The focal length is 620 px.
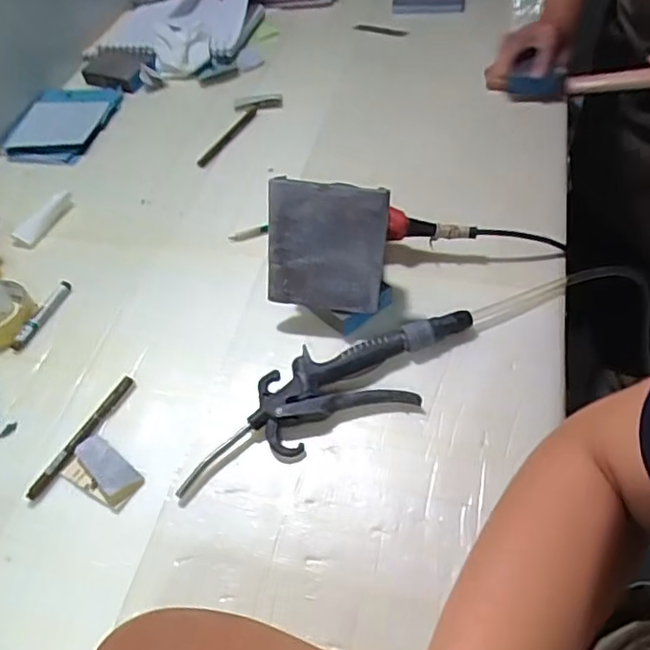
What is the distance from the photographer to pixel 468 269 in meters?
0.67

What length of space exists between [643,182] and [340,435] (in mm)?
681

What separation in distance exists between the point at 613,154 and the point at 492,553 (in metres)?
0.90

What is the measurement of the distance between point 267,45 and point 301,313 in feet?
1.74

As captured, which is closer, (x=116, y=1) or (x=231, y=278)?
(x=231, y=278)

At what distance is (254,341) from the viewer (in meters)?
0.64

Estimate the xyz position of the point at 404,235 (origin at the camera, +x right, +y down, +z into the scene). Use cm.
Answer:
(8.6, -9.7, 66.8)

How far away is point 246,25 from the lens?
44.36 inches

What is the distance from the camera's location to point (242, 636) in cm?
39.5

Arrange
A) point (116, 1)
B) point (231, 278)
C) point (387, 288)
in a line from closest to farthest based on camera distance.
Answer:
1. point (387, 288)
2. point (231, 278)
3. point (116, 1)

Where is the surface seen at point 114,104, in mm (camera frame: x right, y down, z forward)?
(-322, -339, 949)

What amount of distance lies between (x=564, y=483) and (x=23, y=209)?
2.469 feet

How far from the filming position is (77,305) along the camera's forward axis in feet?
2.27

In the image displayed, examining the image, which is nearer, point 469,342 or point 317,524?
point 317,524

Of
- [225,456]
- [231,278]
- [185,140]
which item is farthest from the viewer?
[185,140]

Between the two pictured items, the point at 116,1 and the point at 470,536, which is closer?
the point at 470,536

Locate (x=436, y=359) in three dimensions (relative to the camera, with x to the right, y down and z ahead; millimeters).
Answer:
(110, 34, 604)

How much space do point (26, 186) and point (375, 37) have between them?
54.5cm

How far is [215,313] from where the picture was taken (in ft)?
2.20

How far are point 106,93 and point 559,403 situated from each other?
2.670 ft

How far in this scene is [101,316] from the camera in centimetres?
68.1

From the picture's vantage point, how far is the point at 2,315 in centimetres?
70.5

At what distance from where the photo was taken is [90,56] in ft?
3.44
